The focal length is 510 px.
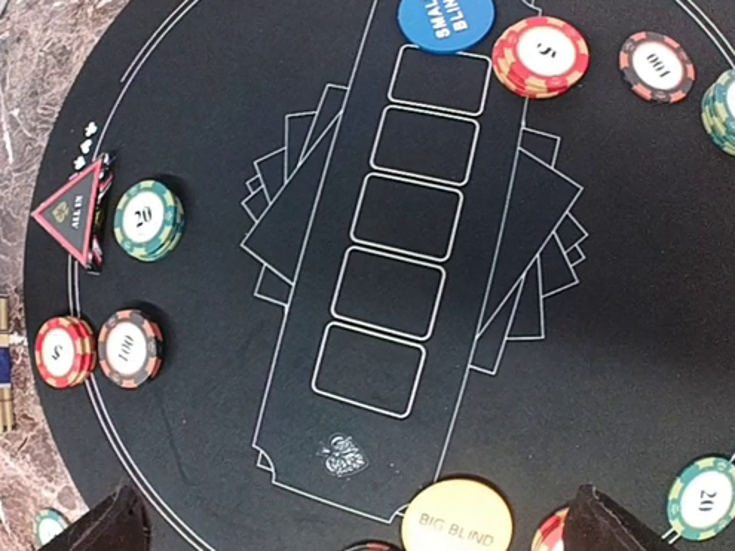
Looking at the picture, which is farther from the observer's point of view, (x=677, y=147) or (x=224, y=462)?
(x=224, y=462)

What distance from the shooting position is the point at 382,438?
0.717 feet

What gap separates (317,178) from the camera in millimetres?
239

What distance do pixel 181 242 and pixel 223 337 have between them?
5.5cm

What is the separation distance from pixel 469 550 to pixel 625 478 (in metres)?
0.076

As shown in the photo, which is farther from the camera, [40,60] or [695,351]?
[40,60]

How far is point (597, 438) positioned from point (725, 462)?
0.067m

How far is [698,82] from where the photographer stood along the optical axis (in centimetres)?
20.5

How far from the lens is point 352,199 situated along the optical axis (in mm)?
234

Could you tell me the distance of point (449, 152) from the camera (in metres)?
0.228

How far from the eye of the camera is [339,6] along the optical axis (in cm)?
24.9

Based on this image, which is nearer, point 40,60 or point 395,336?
point 395,336

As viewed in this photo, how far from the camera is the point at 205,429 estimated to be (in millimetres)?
236

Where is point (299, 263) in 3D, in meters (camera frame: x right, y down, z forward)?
(-0.032, -0.006, 0.236)

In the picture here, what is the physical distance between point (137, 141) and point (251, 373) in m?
0.149

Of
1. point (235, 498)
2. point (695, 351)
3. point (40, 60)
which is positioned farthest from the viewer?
point (40, 60)

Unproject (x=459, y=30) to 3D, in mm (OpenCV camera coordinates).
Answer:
(46, -121, 230)

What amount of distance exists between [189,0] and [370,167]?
168 millimetres

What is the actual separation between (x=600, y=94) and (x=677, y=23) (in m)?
0.069

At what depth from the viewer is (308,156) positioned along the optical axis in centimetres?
24.1

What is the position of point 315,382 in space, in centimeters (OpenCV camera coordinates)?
(-2.4, 4.9, 22.8)

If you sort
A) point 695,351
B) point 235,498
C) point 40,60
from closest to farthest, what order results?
point 695,351, point 235,498, point 40,60

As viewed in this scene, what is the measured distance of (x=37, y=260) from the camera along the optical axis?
0.272 metres
